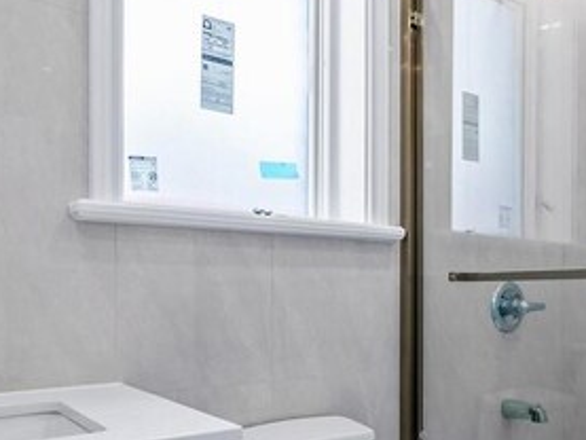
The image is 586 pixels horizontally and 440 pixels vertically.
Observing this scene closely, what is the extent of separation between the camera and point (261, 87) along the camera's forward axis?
1.88 meters

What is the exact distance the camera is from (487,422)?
76.3 inches

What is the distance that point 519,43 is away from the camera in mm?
2076

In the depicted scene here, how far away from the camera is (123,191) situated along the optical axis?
149cm

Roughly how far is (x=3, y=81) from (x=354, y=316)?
1081mm

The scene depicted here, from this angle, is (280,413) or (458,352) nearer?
(280,413)

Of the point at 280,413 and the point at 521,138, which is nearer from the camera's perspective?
the point at 280,413

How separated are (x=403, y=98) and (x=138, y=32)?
2.74 feet

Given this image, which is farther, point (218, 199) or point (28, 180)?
point (218, 199)

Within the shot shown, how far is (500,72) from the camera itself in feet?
6.83

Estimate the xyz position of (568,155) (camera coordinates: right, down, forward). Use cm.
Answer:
(84, -18, 199)

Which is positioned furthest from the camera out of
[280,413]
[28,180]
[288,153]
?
[288,153]

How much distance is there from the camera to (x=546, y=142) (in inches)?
80.0

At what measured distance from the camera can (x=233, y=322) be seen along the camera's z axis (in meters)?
1.57

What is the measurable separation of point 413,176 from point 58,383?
1224 millimetres

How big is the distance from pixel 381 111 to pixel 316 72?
234mm

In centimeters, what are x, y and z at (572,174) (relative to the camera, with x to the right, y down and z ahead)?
(85, -13, 196)

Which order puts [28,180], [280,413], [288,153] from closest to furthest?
[28,180] < [280,413] < [288,153]

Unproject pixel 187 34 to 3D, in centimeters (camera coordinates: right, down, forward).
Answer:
(-28, -48, 174)

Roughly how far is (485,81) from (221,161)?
0.91 metres

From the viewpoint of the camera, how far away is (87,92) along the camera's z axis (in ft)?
4.67

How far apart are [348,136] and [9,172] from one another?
3.30ft

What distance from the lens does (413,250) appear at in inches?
77.9
